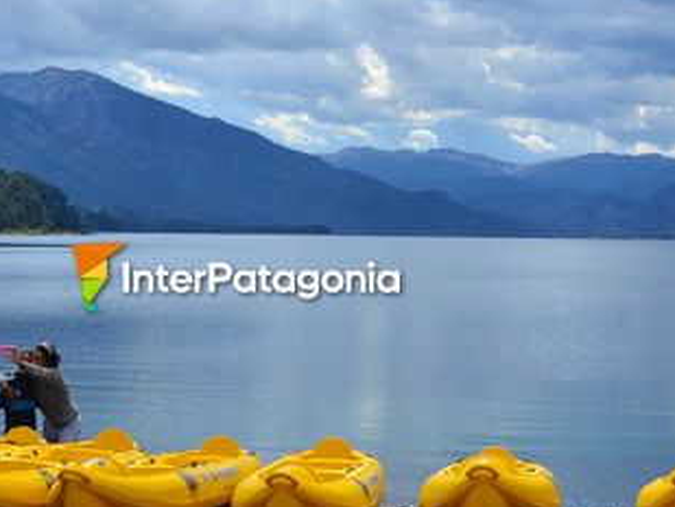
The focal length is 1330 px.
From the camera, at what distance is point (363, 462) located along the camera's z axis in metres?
21.9

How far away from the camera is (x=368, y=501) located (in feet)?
67.0

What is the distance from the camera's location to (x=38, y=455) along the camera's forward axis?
2164cm

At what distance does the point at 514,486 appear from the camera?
64.3 ft

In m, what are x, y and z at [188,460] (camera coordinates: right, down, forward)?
(-2.44, 3.39, 21.64)

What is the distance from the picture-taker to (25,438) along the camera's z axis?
23.8m

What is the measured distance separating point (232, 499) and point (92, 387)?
29.3 m

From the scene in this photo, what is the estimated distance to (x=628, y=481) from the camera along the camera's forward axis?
32.7m

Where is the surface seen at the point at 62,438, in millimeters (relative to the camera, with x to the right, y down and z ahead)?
(-5447, 3660, 25924)

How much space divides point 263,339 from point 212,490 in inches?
1914

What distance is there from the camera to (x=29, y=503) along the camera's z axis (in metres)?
19.7

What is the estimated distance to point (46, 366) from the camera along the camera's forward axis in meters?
26.1

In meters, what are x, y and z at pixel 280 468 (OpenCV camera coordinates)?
(-0.85, 3.21, 19.76)

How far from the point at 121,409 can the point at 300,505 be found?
2555 centimetres

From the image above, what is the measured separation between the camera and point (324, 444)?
2327 centimetres
